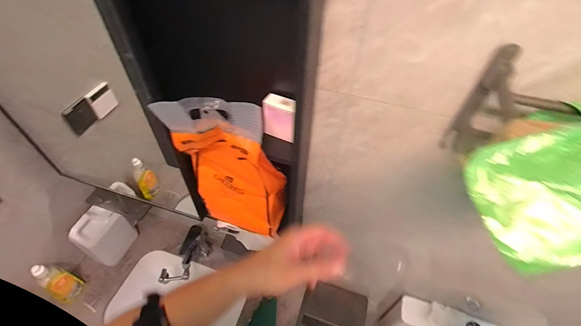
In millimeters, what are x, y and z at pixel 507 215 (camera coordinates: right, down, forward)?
(179, 43, 240)

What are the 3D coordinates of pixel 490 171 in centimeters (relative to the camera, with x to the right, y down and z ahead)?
(17.5, 0.7, 25.4)

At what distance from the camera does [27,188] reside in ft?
2.615

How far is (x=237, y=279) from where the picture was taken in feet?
1.053

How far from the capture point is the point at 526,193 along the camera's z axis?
0.238 metres

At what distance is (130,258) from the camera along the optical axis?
106.5 centimetres

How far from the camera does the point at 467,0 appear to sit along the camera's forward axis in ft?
1.063

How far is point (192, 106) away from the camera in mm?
417

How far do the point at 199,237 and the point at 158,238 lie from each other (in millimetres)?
236

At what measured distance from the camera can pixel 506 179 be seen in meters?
0.248

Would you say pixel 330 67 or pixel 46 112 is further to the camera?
pixel 46 112

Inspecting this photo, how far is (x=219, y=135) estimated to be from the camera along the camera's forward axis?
1.532 feet

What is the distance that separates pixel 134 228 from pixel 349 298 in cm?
83.2

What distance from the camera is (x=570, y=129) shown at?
0.835ft

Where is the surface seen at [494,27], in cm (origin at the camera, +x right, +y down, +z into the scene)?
(23.4, -15.6, 33.4)

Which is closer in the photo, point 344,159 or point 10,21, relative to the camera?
point 344,159

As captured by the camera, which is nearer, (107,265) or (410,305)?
(410,305)

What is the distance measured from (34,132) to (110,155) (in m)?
0.256

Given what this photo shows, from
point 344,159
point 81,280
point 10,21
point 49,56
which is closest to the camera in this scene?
point 344,159

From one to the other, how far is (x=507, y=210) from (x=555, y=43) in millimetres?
226

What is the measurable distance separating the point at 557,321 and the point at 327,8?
125.6 cm

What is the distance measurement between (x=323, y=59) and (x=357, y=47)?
2.02 inches

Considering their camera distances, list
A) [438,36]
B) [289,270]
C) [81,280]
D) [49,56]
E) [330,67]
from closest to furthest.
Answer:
[289,270], [438,36], [330,67], [49,56], [81,280]
